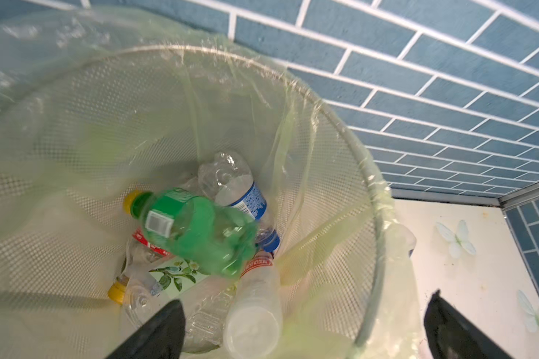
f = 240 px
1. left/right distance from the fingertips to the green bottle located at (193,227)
left by 4.4 inches
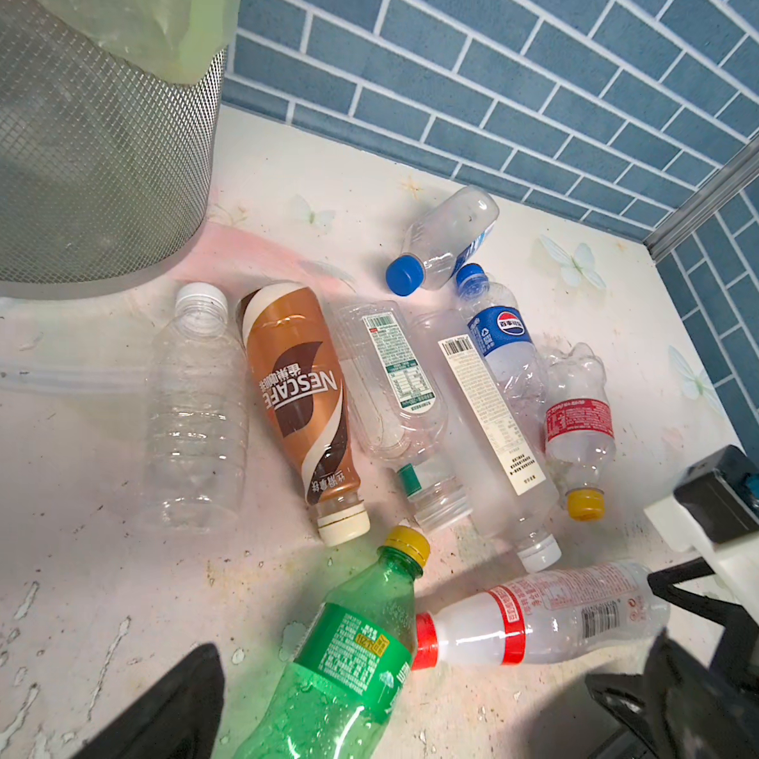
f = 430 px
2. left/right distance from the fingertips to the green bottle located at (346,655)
left by 1.6 inches
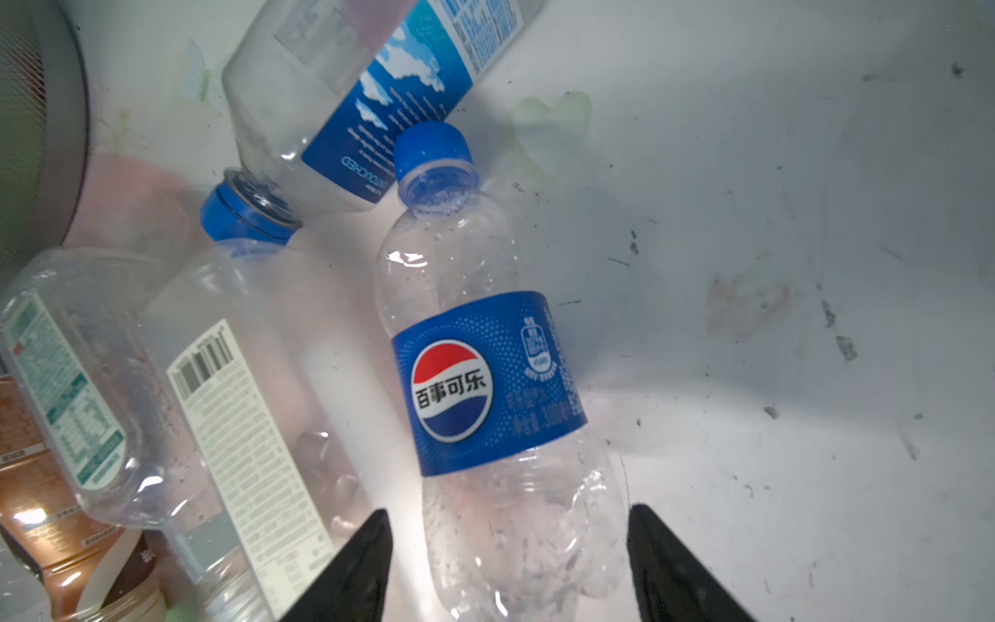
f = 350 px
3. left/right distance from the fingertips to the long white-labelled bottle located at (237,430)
left by 3.4 inches
